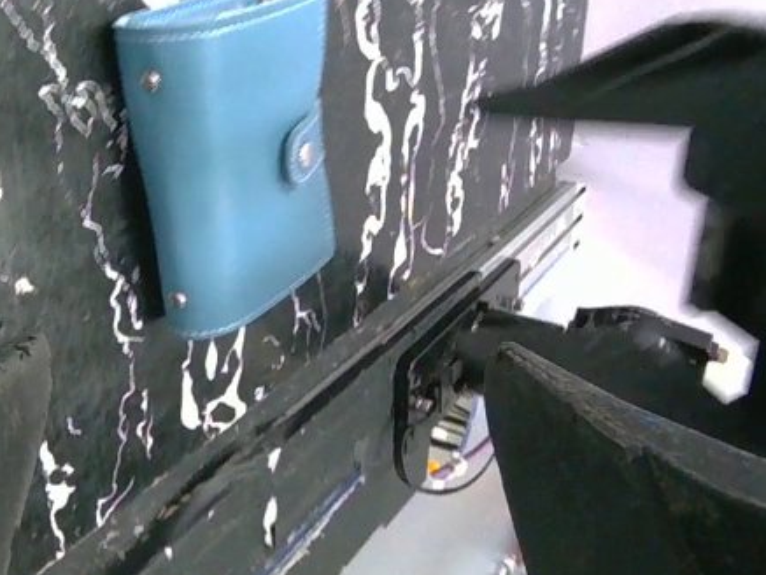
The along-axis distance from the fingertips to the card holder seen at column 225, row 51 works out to 4 in.
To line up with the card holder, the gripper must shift left.
